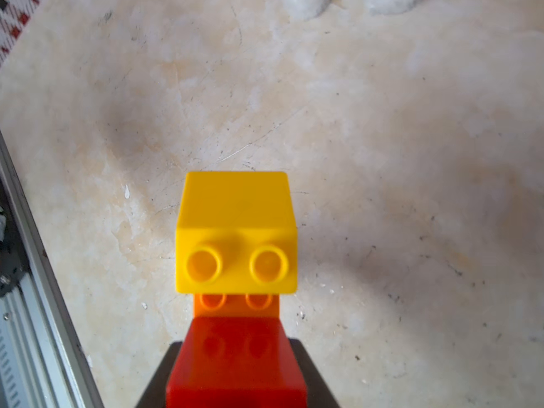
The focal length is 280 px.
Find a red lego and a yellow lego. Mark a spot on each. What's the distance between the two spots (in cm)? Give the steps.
Red lego: at (236, 388), depth ≈ 6.1 cm
Yellow lego: at (236, 222), depth ≈ 7.6 cm
Offset in the image plane ≈ 3.3 cm
Depth offset = 7.6 − 6.1 = 1.5 cm
Distance = √(offset in the image plane² + depth offset²) = √(3.3² + 1.5²) = 3.6 cm
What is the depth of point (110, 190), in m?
0.356
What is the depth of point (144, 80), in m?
0.357
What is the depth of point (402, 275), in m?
0.208
